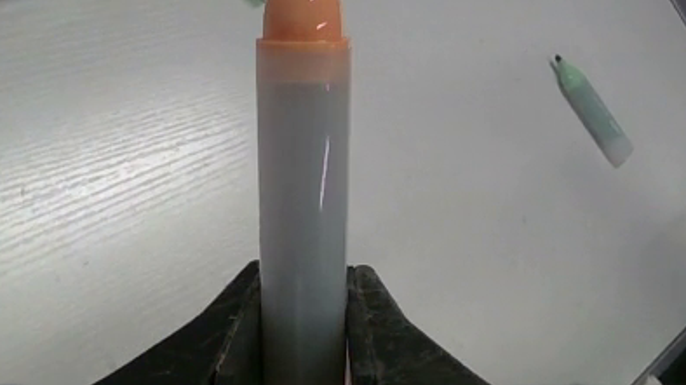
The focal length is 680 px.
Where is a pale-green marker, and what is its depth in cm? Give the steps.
Pixel: (578, 91)
Edge pixels: (554, 57), (625, 159)
Apparent size = √((625 − 554)² + (159 − 57)²) = 124 px
Physical size ≈ 10.5 cm
Distance = focal length × physical size / apparent size = 680 × 10.5 / 124 = 57.6 cm
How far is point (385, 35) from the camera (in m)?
0.492
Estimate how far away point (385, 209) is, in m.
0.439
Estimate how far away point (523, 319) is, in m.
0.463
